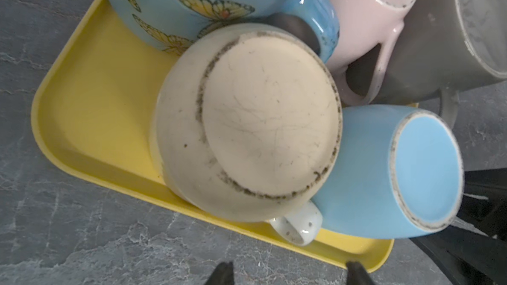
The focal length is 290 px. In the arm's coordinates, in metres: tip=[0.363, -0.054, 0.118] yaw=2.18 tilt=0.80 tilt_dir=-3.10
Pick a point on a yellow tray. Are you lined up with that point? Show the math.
Yellow tray: pixel (92, 98)
Going straight down, the gripper lands at: (211, 225)
Gap right in the picture ≈ -0.070 m
Gap up in the picture ≈ 0.071 m
Picture right, in the arm's axes = (cos(yaw), sin(yaw)) = (cos(2.18), sin(2.18)) = (-0.572, 0.820)
Picture up, in the arm's axes = (-sin(yaw), cos(yaw)) = (-0.820, -0.572)
Move = gap right * picture right + gap up * picture up = -0.070 * (-0.572, 0.820) + 0.071 * (-0.820, -0.572) = (-0.018, -0.098) m
Goal = tip + move = (0.363, -0.054) + (-0.018, -0.098) = (0.345, -0.152) m
Length of the move = sqrt((-0.018)^2 + (-0.098)^2) = 0.100 m
Lined up (within 0.02 m)? 0.100 >= 0.02, so no
